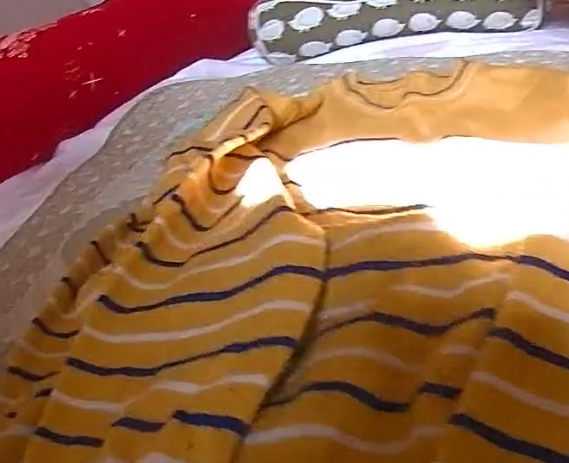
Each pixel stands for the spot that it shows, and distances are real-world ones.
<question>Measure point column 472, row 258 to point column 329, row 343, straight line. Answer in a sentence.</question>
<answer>Point column 329, row 343 lies at a distance from point column 472, row 258 of about 7.8 cm.</answer>
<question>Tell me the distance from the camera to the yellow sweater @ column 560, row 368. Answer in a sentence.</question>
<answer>The distance between the lens and the yellow sweater @ column 560, row 368 is 16.5 cm.</answer>
